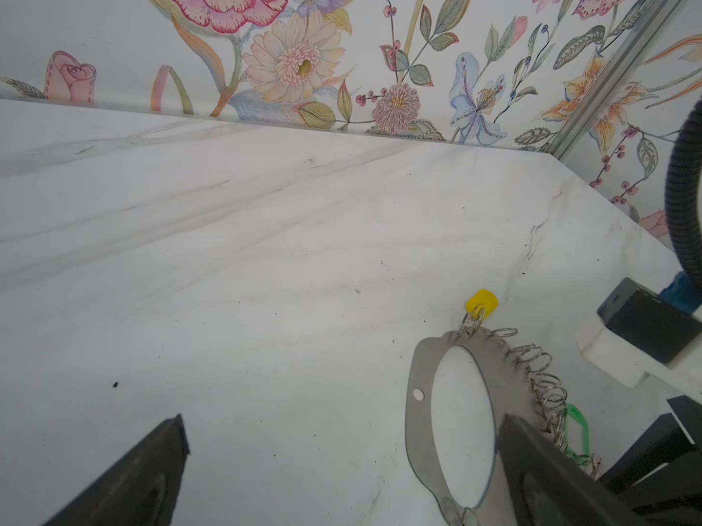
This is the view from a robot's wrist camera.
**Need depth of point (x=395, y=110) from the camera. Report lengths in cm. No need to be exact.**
56 cm

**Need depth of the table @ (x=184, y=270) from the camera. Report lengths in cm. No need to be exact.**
26 cm

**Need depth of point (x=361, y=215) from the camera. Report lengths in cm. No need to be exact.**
38 cm

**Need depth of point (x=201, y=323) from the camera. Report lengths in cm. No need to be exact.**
23 cm

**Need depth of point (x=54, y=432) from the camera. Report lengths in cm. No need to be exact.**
17 cm

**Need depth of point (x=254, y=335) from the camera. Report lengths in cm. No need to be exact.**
24 cm

